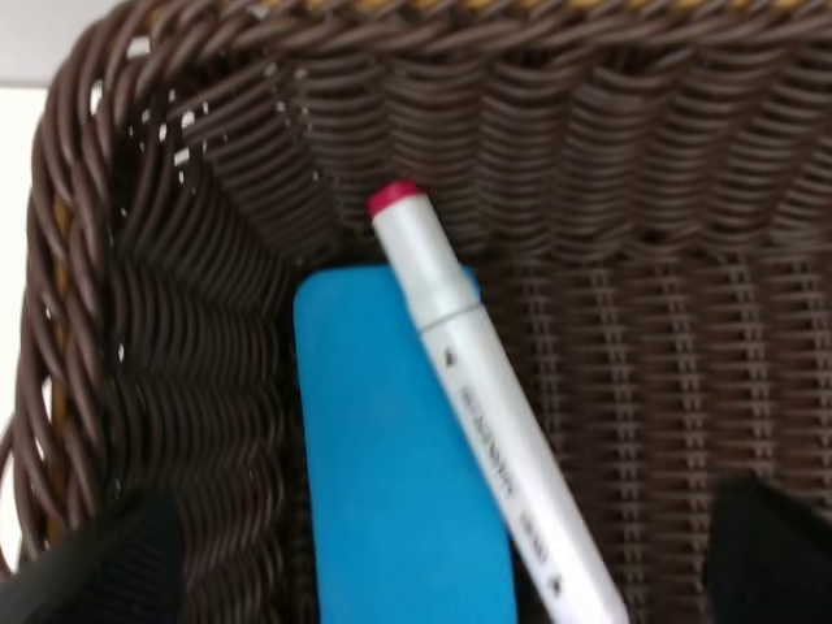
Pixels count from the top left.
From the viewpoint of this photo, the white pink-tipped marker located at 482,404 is 24 cm away.
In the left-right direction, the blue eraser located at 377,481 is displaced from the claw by 2 cm to the left.
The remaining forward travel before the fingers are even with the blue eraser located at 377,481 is 11 cm.
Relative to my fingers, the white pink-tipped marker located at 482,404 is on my right.
